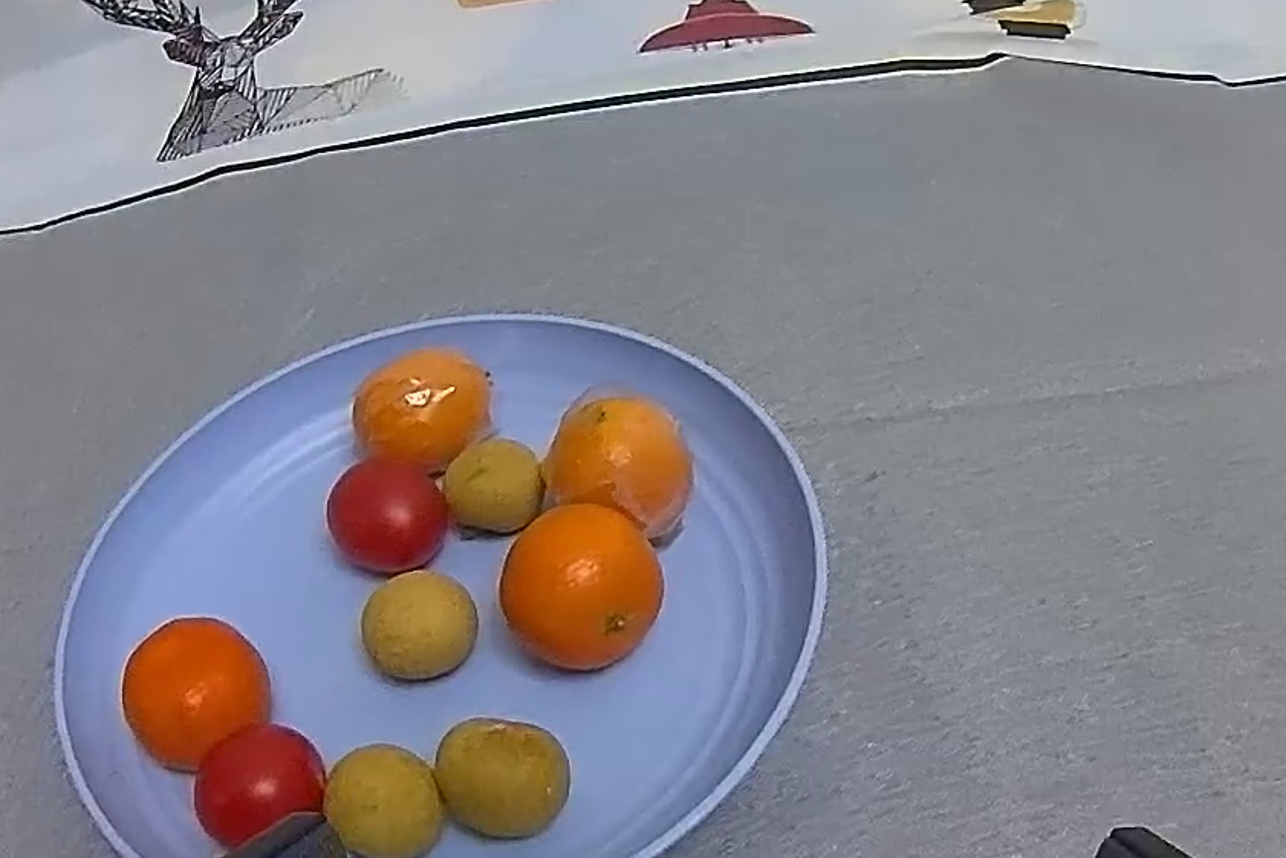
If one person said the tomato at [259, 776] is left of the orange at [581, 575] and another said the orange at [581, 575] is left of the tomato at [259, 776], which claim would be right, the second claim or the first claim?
The first claim

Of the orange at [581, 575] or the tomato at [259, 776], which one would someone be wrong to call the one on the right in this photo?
The tomato

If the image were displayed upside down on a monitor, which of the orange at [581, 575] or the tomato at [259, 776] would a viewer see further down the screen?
The orange

